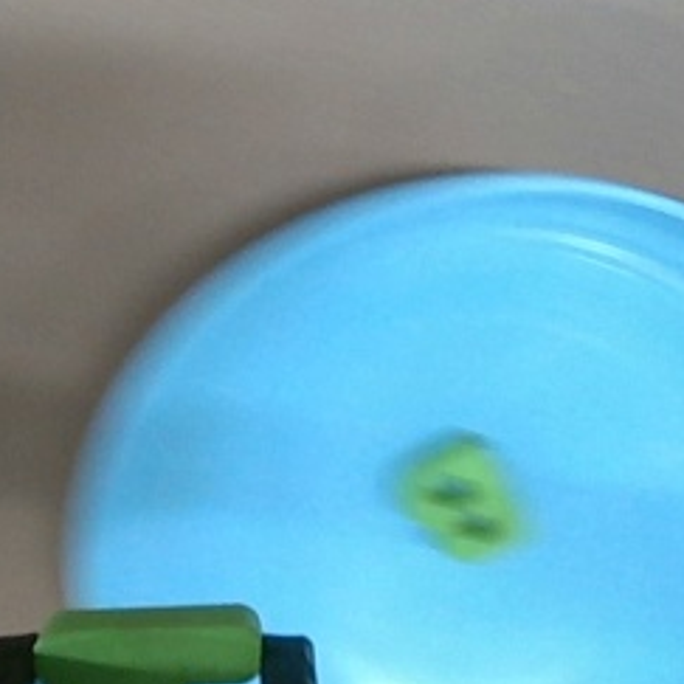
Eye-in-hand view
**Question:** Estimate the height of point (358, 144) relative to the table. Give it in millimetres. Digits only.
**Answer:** 0

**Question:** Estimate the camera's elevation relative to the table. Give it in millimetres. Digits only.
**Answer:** 249

